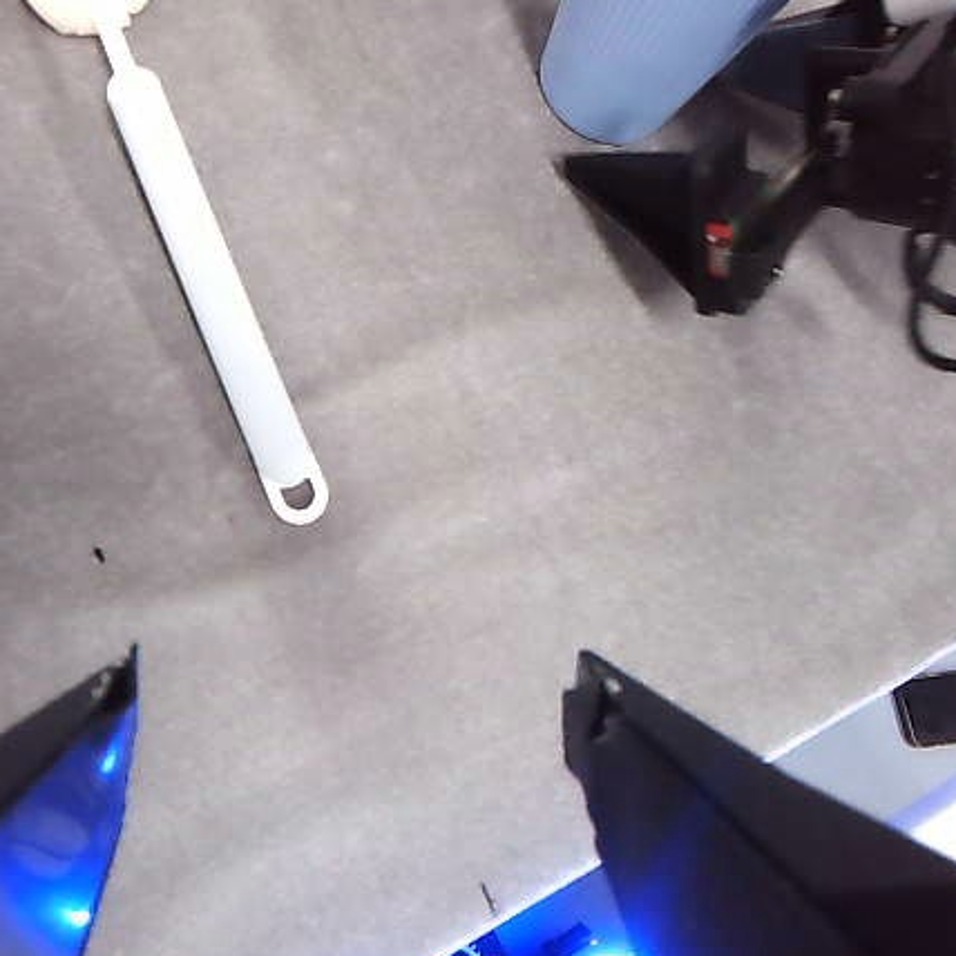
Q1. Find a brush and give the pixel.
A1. 208,260

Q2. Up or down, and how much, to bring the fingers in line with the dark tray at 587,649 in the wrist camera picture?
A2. I don't see the dark tray anywhere in the frame.

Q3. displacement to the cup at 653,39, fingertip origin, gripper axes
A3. It's 10.6 cm right, 9.3 cm up and 28.2 cm forward.

